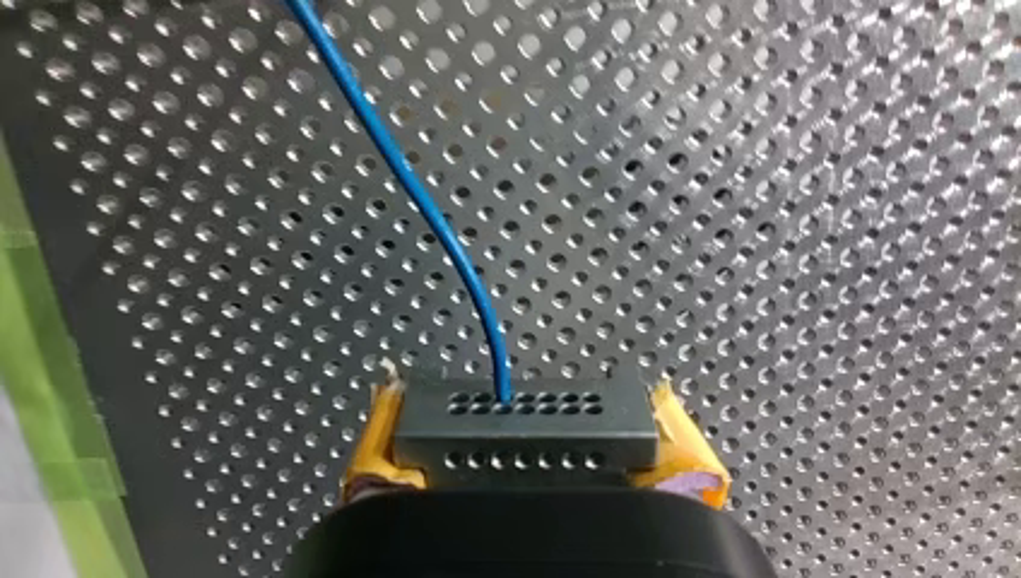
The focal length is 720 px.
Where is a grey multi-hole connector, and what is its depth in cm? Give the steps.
Position in the image: (571, 432)
Edge pixels: (398, 431), (656, 431)
Span in pixels = 656 - 398 = 258 px
Physical span: about 4.0 cm
Depth = focal length * physical span / span in pixels = 720 * 4.0 / 258 = 11.2 cm
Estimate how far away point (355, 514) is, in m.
0.082
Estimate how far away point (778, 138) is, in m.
0.330
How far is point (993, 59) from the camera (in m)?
0.318
